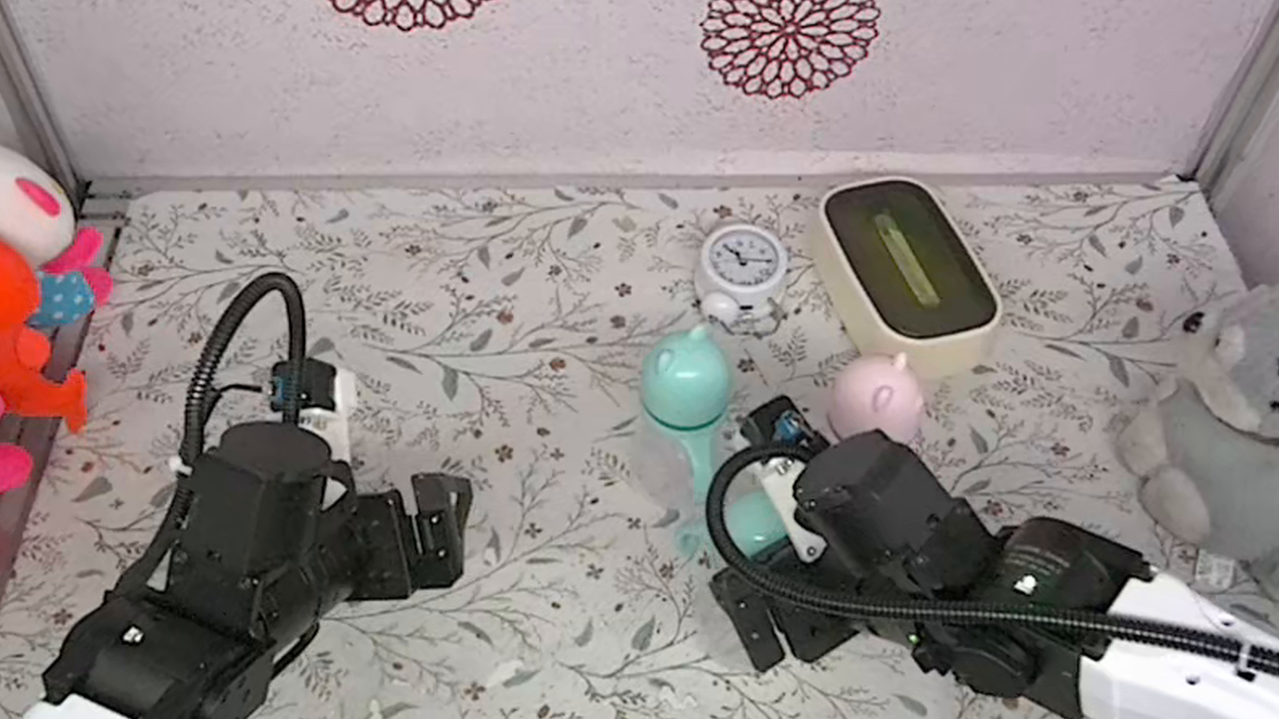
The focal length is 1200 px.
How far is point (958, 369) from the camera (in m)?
1.07
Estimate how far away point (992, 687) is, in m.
0.56
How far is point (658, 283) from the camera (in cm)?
116.4
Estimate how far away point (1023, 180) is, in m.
1.26
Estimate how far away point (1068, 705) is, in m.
0.55
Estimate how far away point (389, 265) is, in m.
1.18
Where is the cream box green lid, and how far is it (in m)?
(897, 275), 1.088 m
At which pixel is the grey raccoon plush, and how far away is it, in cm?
(1258, 430), 87.5 cm
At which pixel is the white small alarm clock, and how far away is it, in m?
(743, 264), 1.128 m
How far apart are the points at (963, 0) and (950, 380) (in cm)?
35.8
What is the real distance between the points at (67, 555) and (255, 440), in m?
0.46
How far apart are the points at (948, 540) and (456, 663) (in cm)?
44.9
